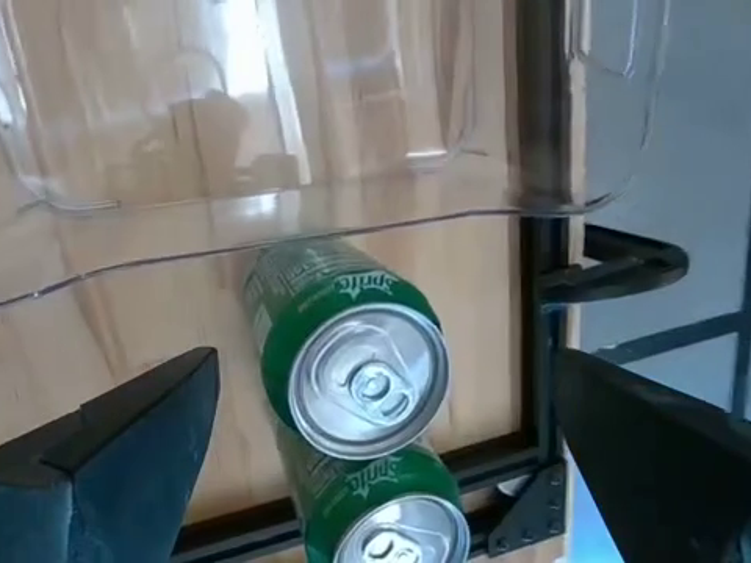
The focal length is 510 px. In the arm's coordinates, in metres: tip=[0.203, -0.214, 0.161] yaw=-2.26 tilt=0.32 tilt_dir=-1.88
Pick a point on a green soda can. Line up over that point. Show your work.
Green soda can: pixel (352, 349)
Spot straight below the gripper: (331, 314)
Error right in the picture ≈ 0.005 m
Error up in the picture ≈ -0.011 m
Picture right, in the arm's axes = (cos(yaw), sin(yaw)) = (cos(-2.26), sin(-2.26)) = (-0.636, -0.772)
Picture up, in the arm's axes = (-sin(yaw), cos(yaw)) = (0.772, -0.636)
Move = error right × picture right + error up × picture up = 0.005 × (-0.636, -0.772) + (-0.011) × (0.772, -0.636) = (-0.012, 0.003) m
New position = tip + move = (0.203, -0.214) + (-0.012, 0.003) = (0.191, -0.211) m
Length of the move = √((-0.012)² + 0.003²) = 0.012 m
Lined up already (within 0.02 m)? 0.012 < 0.02, so yes
